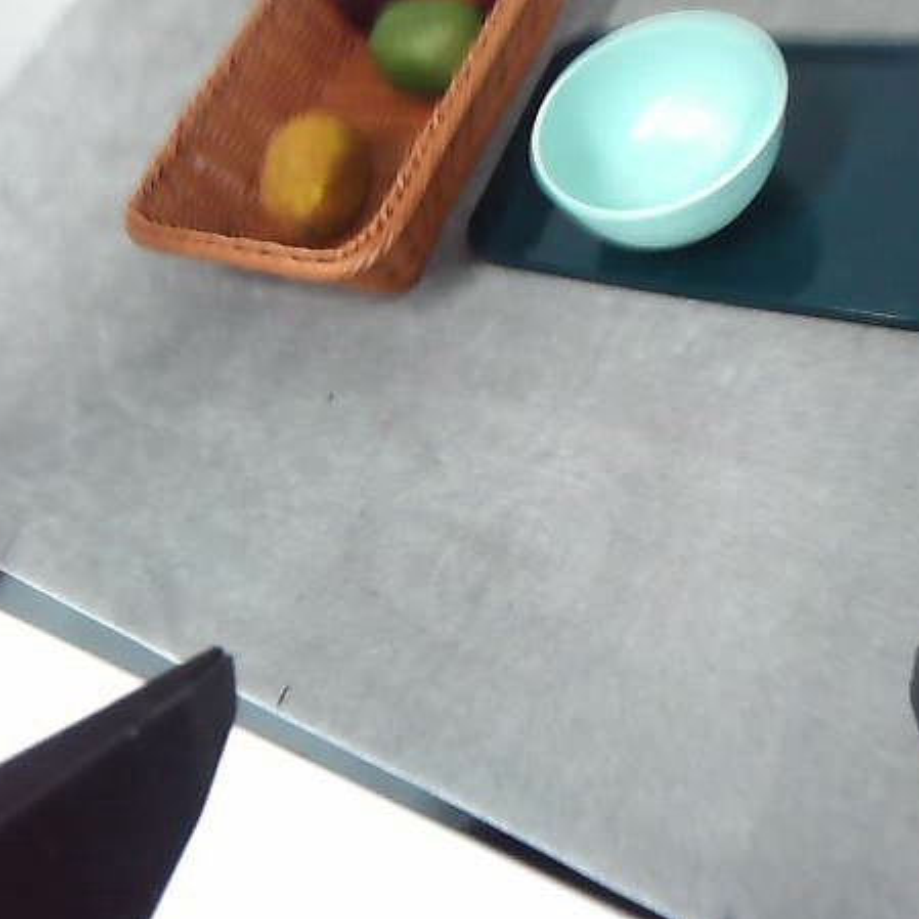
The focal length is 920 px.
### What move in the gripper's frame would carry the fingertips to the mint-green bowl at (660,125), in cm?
right: 4.5 centimeters / up: 5.7 centimeters / forward: 40.4 centimeters

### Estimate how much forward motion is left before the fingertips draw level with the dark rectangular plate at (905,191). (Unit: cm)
approx. 33.5 centimeters

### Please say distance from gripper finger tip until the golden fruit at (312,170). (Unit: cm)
approx. 44.3 centimeters

